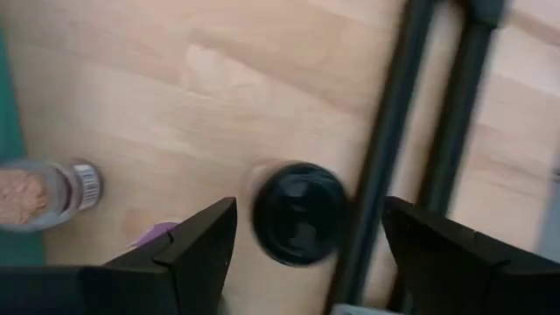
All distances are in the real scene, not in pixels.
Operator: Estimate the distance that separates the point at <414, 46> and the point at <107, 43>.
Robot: 22.3 centimetres
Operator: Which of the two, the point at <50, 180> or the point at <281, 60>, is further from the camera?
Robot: The point at <281, 60> is more distant.
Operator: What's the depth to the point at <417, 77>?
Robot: The point at <417, 77> sits about 21.2 centimetres away.
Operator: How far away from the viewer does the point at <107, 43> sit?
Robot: Estimated at 19.8 centimetres.
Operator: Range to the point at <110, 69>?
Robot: Its depth is about 19.8 centimetres.
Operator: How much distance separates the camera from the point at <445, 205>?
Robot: About 21.5 centimetres from the camera.
